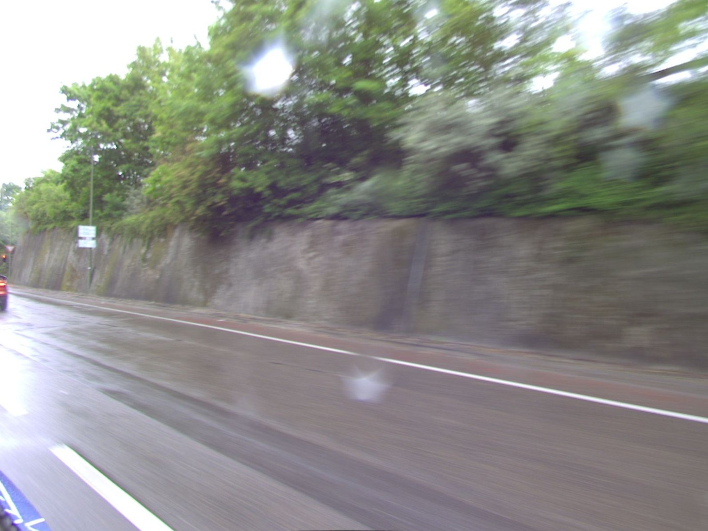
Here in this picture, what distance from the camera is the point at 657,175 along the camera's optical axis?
6.51 metres

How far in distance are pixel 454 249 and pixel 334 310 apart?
10.6 ft

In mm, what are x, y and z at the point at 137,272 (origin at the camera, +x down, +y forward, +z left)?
(307, 19912, 9810)

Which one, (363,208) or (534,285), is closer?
(534,285)

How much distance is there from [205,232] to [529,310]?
1139 centimetres

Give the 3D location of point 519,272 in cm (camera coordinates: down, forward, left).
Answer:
(11, 729, -272)

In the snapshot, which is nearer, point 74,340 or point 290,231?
point 74,340

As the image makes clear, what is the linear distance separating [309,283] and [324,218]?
1.68 metres

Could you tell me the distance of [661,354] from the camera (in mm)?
5700

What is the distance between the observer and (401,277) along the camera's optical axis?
9094 millimetres

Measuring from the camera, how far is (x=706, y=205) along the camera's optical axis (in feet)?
18.8

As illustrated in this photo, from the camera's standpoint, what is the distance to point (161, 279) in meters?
17.7

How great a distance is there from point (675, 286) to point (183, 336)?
1482 centimetres

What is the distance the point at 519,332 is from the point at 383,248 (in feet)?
11.5

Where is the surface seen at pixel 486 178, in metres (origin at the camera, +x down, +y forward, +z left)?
(-1.52, 8.03, -2.41)

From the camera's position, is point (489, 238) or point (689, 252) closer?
point (689, 252)

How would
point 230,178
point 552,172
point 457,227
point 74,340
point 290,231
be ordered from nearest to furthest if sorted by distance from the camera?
point 552,172 < point 457,227 < point 74,340 < point 290,231 < point 230,178

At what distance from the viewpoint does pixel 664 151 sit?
6.42 metres

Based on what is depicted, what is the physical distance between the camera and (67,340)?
31.3 feet

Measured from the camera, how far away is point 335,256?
10627 mm

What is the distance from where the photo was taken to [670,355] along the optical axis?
5643 millimetres

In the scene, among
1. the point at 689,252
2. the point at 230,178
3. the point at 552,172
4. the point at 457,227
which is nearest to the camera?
the point at 689,252

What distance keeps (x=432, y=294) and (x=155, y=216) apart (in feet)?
51.6
